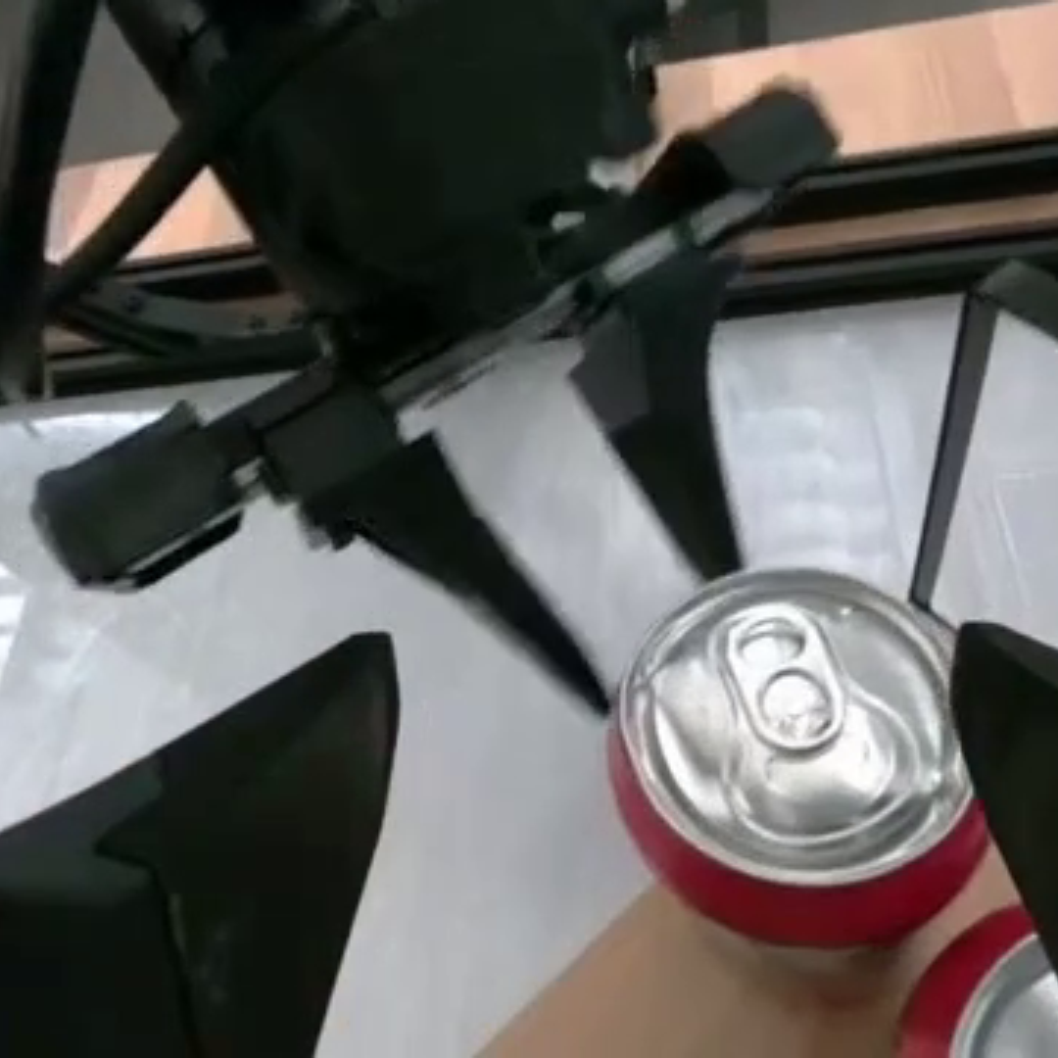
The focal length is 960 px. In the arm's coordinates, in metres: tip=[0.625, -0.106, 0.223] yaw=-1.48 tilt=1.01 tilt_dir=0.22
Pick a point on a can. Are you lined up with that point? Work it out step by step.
Can: pixel (792, 780)
Going straight down, the gripper lands at: (712, 825)
Offset right in the image: about 0.013 m
Offset up in the image: about 0.006 m
Image right, in the arm's axes = (cos(yaw), sin(yaw)) = (cos(-1.48), sin(-1.48)) = (0.091, -0.996)
Image up, in the arm's axes = (-sin(yaw), cos(yaw)) = (0.996, 0.091)
Move = offset right * image right + offset up * image up = 0.013 * (0.091, -0.996) + 0.006 * (0.996, 0.091) = (0.007, -0.012) m
New position = tip + move = (0.625, -0.106) + (0.007, -0.012) = (0.632, -0.118) m
Distance to move = sqrt(0.007^2 + (-0.012)^2) = 0.014 m
Lined up (within 0.02 m)? 0.014 < 0.02, so yes
